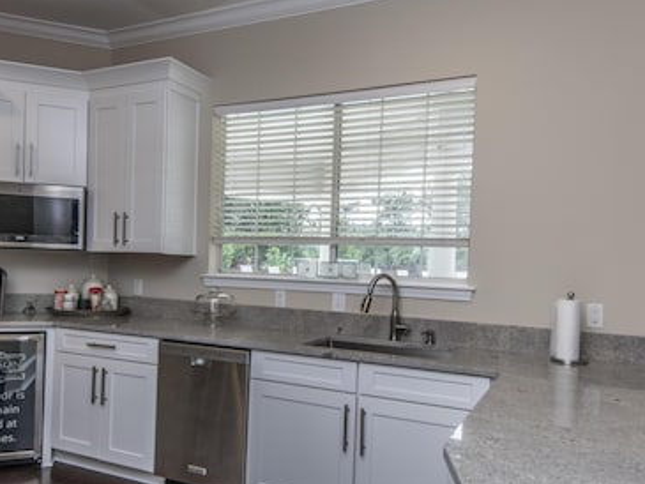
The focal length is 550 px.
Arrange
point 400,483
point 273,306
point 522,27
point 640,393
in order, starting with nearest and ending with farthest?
point 640,393
point 400,483
point 522,27
point 273,306

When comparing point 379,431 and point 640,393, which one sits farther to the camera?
point 379,431

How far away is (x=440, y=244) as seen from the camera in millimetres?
2948

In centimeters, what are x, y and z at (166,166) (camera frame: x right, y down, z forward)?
(-96, -46, 346)

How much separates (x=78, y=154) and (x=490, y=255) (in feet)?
8.87

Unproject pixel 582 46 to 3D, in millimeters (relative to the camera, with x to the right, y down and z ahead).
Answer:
(1239, -923, 2641)

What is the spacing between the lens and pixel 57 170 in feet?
12.0

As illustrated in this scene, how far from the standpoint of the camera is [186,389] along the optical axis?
2867 mm

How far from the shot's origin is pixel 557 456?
3.92ft

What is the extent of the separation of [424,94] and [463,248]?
86cm

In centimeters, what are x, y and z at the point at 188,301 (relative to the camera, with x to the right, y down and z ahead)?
(-89, 40, 367)

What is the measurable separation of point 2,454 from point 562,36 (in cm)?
381

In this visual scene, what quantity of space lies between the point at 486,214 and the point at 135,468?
2.38 meters

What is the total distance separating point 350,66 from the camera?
3213 millimetres

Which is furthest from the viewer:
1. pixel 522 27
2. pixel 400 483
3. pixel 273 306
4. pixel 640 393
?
pixel 273 306

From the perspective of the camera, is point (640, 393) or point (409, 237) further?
point (409, 237)

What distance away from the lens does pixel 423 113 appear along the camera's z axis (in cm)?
302

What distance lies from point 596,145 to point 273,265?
1.93 meters

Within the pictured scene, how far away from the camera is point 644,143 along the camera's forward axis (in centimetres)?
249

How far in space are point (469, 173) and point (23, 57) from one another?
317cm

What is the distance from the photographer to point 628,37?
2.55 meters

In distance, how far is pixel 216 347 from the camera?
111 inches
